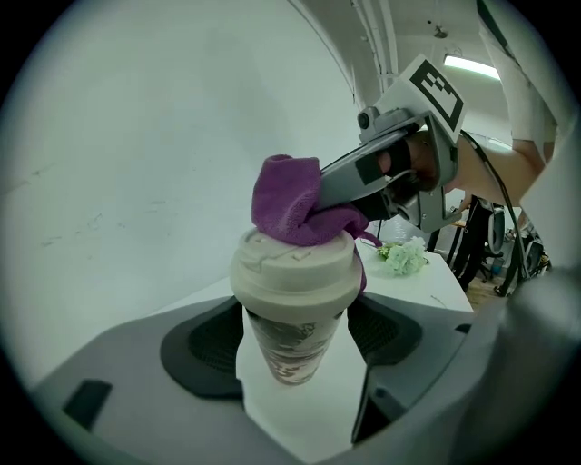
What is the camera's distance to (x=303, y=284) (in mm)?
84

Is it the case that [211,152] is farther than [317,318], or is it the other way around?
[211,152]

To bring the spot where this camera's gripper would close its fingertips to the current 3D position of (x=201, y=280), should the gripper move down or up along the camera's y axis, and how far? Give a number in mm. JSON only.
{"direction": "down", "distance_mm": 79}

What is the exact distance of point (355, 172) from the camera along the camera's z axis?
8.7cm

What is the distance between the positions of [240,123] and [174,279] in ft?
1.463

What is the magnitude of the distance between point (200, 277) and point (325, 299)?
0.353 meters

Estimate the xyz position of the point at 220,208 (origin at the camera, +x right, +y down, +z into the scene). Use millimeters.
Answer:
(-186, -57, 333)

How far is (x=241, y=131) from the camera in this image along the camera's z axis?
0.332 meters

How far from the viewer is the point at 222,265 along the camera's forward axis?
1.187ft

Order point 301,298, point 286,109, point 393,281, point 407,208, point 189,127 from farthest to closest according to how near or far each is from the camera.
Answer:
1. point 286,109
2. point 393,281
3. point 189,127
4. point 407,208
5. point 301,298

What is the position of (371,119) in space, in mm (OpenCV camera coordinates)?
(83, -115, 107)

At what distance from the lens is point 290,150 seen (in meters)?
0.511

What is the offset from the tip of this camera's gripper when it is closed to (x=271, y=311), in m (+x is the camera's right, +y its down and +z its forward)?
(-0.021, 0.002, -0.027)

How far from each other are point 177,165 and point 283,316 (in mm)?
343

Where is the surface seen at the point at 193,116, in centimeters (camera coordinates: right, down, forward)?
(-22.5, -26.2, 22.1)

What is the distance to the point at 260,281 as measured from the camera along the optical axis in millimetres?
88

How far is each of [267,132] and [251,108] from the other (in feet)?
0.304

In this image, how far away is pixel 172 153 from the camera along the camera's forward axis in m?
0.212

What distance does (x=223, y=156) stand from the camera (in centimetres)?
31.2

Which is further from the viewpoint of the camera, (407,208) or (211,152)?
(211,152)

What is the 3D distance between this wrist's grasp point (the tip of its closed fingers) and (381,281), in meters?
0.338

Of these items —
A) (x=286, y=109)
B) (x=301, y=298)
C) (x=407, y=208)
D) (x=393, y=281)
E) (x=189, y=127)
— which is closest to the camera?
(x=301, y=298)

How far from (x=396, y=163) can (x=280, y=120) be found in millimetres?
515

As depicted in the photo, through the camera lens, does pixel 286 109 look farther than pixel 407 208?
Yes

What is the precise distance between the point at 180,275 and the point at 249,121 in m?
0.465

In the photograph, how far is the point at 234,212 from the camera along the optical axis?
37.2 cm

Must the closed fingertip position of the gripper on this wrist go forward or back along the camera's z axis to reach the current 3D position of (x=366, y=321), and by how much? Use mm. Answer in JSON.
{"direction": "back", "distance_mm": 22}
